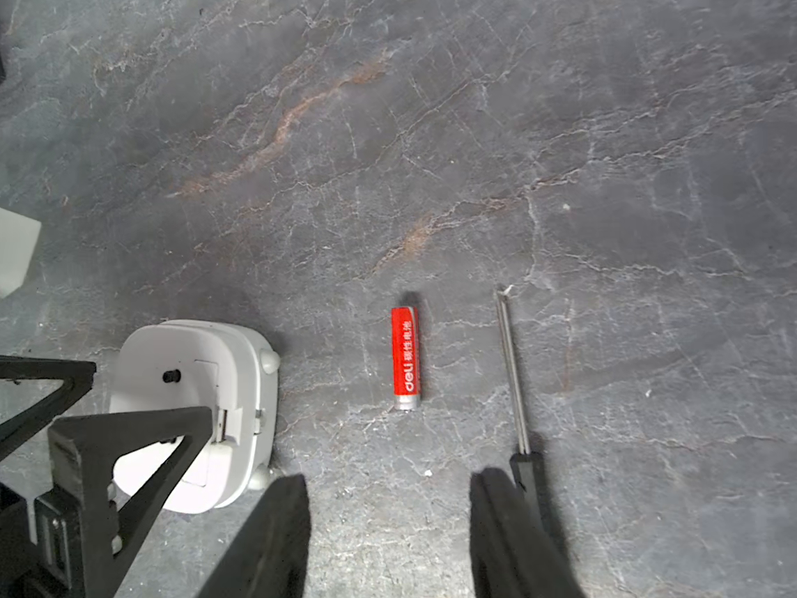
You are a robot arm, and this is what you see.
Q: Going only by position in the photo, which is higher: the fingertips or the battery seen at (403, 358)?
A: The battery seen at (403, 358).
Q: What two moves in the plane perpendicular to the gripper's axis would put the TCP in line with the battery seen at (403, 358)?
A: Right by 0.006 m, then down by 0.066 m.
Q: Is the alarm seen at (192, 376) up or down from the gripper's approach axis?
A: Down.
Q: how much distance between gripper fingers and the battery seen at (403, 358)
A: 0.142 m.
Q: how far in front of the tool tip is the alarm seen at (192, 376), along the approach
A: 0.131 m.
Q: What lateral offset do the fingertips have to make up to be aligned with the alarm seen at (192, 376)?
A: Left by 0.106 m.
